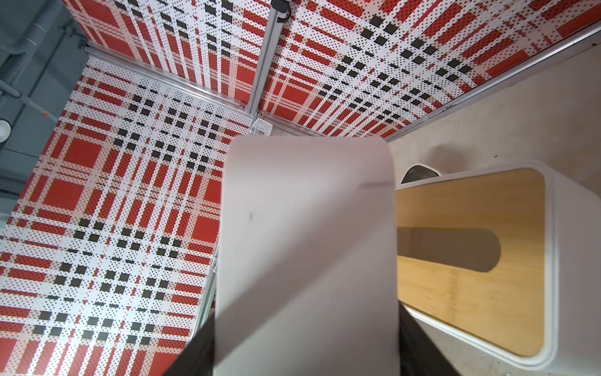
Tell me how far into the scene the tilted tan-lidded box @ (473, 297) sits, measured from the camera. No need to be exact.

0.17 m

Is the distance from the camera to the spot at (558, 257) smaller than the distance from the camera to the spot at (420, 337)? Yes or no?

no

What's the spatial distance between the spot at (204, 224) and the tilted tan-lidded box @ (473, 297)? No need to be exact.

0.71 m

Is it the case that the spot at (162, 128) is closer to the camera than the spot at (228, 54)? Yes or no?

no

